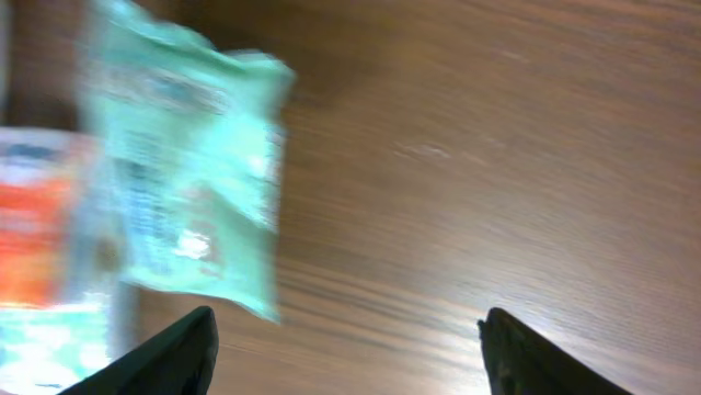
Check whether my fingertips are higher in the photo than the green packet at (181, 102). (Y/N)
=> N
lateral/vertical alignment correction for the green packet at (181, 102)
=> 61 mm left; 49 mm up
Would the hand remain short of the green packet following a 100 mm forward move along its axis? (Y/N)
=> N
